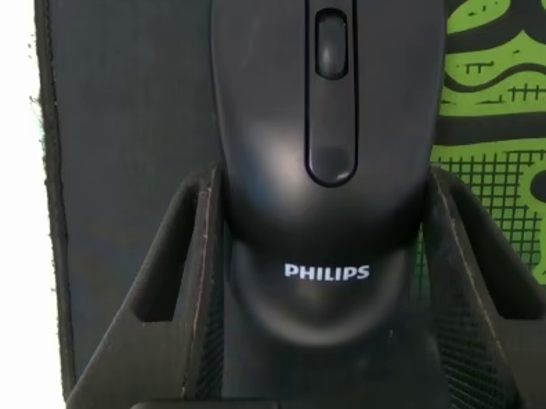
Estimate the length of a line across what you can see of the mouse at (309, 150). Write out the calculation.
Physical size ~ 5.0 cm
Edges: (221, 150), (430, 150)
Size in the image = 430 - 221 = 209 px
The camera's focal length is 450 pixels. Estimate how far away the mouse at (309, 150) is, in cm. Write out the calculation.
Distance from the camera = focal length * physical size / size in the image = 450 * 5.0 / 209 = 10.8 cm
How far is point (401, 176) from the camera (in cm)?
10.4
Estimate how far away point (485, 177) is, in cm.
13.9
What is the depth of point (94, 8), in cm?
12.9
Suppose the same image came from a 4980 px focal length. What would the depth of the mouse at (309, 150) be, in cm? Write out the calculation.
Distance from the camera = focal length * physical size / size in the image = 4980 * 5.0 / 209 = 119.1 cm
